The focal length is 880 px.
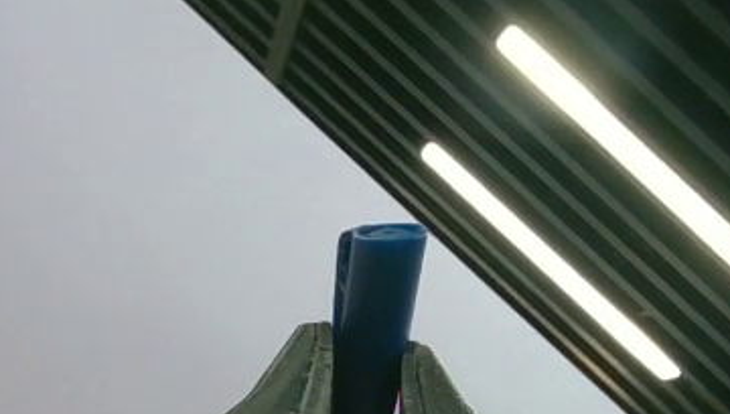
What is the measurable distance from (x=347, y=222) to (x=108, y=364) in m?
0.28

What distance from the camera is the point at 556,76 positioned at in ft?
6.80

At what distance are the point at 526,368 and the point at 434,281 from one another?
126mm

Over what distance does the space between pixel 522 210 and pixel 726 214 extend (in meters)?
0.65

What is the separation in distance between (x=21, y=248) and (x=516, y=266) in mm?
2079

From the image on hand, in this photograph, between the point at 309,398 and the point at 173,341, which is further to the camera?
the point at 173,341

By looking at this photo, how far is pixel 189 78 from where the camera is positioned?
916mm

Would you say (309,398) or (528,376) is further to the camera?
(528,376)

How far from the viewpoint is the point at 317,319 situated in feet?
2.85

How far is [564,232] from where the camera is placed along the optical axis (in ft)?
8.07

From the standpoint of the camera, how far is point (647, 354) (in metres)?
2.55

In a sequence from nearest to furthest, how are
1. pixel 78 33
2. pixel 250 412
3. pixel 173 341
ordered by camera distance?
1. pixel 250 412
2. pixel 173 341
3. pixel 78 33

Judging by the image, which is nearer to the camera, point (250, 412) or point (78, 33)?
point (250, 412)

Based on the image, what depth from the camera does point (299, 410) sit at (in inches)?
4.12

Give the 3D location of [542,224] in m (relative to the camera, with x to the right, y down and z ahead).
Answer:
(0.505, 0.051, 2.494)

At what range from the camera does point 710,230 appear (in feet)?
6.68

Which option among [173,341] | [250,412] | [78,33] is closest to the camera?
[250,412]

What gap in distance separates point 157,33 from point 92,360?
345mm

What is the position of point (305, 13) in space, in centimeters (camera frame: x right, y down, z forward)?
(-17.9, -57.8, 266.0)

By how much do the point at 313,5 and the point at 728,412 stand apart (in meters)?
1.69

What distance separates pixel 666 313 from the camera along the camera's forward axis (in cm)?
238.0

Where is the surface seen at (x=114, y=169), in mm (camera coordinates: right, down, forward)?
(-247, -36, 867)

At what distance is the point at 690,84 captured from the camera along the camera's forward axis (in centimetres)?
186.8
